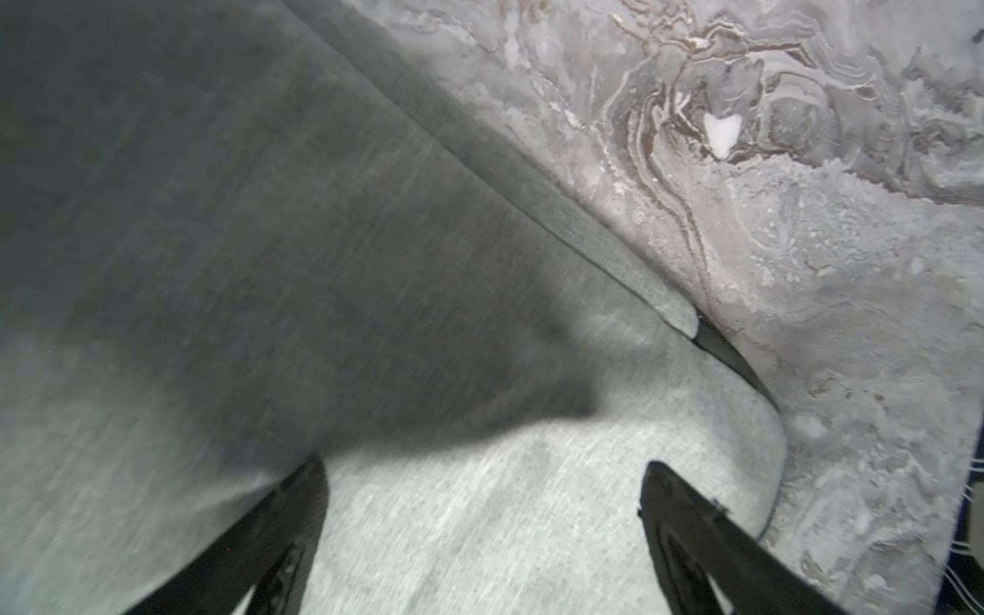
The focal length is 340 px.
What's the forward offset of the grey fabric @ <278, 287> from the fingertips along the tool axis? Tell me briefly.
0.021 m ahead.
What's the lateral misalignment of the grey fabric @ <278, 287> relative to the jaws? Tell me briefly.
From here, 0.055 m left.
Up or down, going by the wrist camera, to point the end effector at the grey fabric @ <278, 287>? Tell me briefly.
It has to go up to point at the grey fabric @ <278, 287>.
